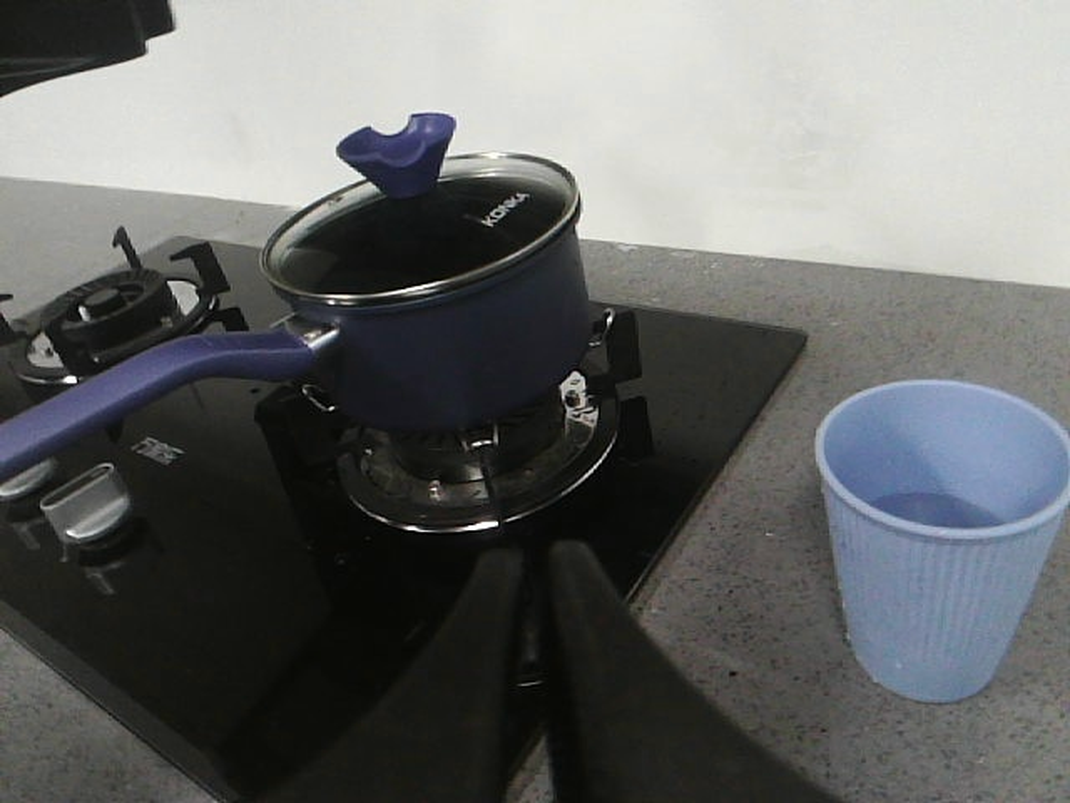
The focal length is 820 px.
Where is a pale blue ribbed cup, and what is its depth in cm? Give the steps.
Location: (945, 475)
Edge pixels: (942, 380), (942, 701)
Apparent span = 701 - 380 = 321 px
Real span ≈ 12.4 cm
Depth = focal length × real span / apparent span = 820 × 12.4 / 321 = 31.7 cm
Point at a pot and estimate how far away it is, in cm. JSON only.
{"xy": [432, 285], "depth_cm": 37.3}
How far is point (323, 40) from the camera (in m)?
0.766
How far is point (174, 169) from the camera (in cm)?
105.4
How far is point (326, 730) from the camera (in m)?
0.360
